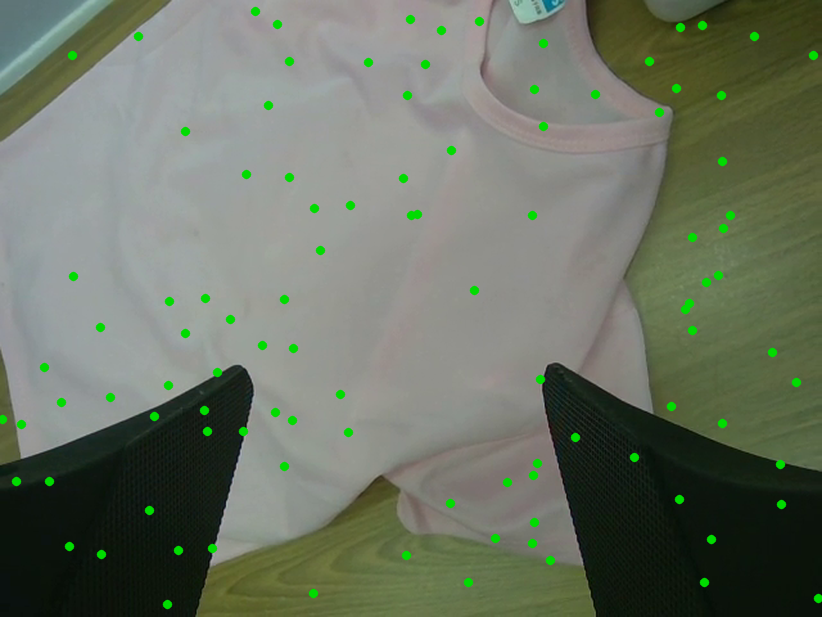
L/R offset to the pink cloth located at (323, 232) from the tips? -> 55 mm to the left
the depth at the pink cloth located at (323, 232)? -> 346 mm
